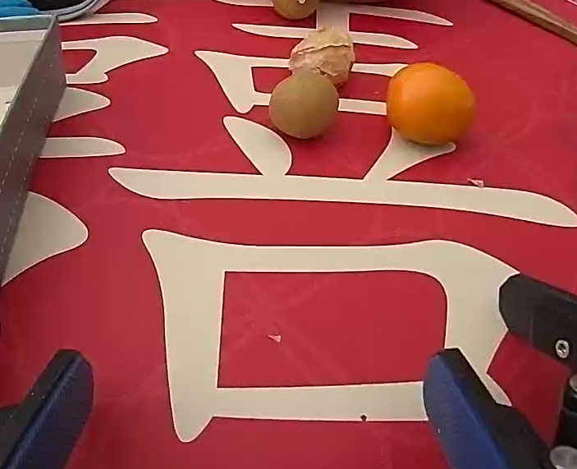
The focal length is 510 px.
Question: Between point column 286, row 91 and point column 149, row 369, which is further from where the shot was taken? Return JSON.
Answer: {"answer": "point column 286, row 91"}

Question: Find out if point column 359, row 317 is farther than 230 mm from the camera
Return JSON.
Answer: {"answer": false}

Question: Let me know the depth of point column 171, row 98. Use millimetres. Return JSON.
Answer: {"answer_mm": 204}

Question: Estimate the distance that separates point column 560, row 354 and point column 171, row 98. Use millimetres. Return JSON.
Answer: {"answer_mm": 174}

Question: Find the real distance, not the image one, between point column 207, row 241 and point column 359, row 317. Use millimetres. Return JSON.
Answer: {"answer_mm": 53}

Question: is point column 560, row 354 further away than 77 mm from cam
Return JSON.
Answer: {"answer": true}

